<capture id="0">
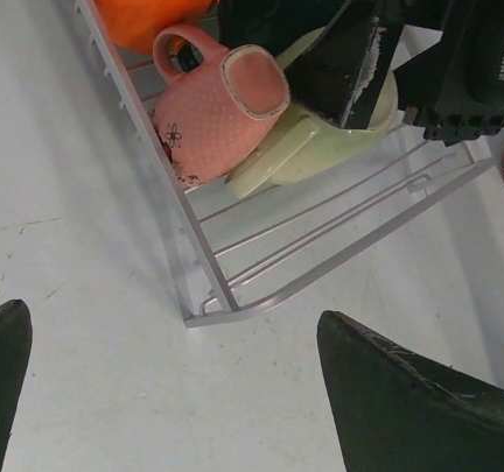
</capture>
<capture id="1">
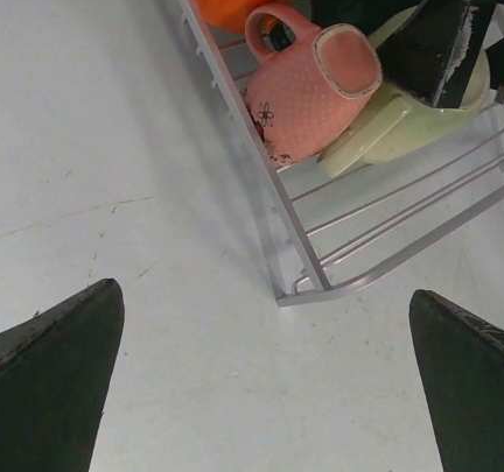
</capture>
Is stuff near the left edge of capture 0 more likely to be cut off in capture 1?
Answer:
no
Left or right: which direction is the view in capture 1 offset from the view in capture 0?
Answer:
left
